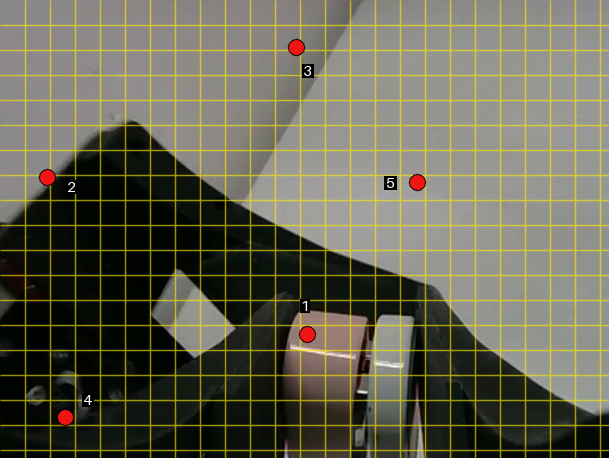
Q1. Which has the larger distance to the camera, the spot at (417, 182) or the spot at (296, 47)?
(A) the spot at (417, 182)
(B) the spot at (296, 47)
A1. (B)

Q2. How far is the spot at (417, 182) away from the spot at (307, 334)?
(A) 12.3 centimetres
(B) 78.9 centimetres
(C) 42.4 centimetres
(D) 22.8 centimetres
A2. (C)

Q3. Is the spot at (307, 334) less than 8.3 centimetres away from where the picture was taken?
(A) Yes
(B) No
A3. (B)

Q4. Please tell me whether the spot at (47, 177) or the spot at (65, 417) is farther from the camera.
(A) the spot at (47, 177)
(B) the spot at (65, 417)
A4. (A)

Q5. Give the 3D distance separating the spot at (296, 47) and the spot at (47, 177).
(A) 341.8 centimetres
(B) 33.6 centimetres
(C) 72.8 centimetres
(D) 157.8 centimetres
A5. (B)

